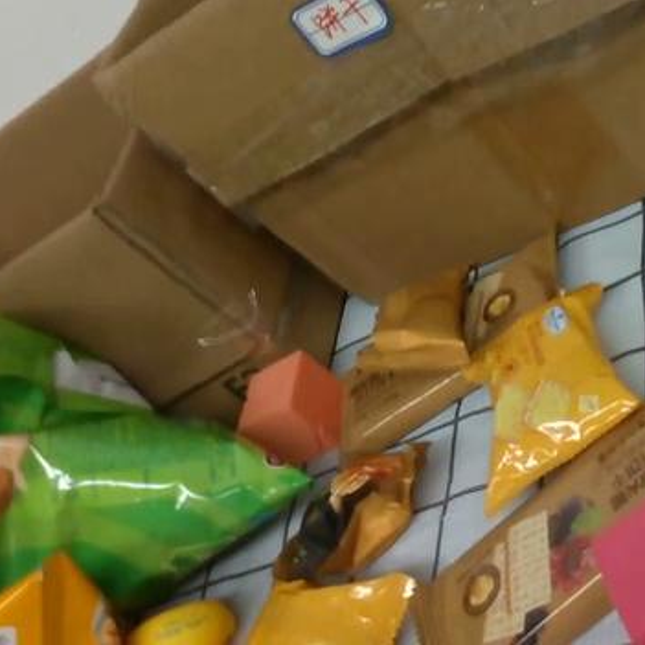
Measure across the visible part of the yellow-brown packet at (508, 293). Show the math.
Physical span ≈ 4.9 cm
Endpoints: (465, 324), (555, 261)
Span in pixels = √((555 - 465)² + (324 - 261)²) = 110 px
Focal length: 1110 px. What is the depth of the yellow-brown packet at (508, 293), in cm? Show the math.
Depth = focal length · physical span / span in pixels = 1110 · 4.9 / 110 = 49.4 cm
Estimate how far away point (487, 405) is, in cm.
47.7
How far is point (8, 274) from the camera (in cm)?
50.2
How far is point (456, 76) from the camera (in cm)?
44.6
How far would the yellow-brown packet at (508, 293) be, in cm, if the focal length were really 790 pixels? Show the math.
Depth = focal length · physical span / span in pixels = 790 · 4.9 / 110 = 35.2 cm
